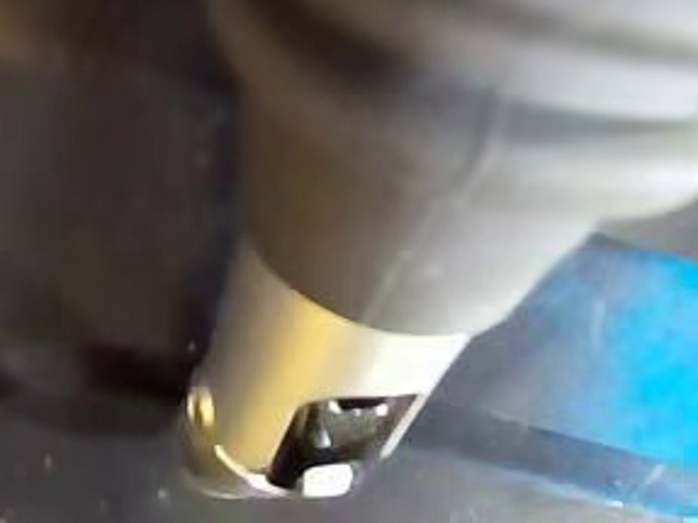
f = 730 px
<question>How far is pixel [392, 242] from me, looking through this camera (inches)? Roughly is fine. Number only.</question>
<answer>3</answer>
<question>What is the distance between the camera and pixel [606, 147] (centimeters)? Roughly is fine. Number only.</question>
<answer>7</answer>
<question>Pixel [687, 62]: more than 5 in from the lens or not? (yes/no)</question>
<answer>no</answer>
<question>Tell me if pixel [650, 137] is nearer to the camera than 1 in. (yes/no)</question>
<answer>no</answer>
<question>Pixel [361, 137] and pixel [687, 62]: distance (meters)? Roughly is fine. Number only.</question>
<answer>0.03</answer>
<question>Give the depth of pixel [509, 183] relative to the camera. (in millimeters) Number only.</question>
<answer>74</answer>
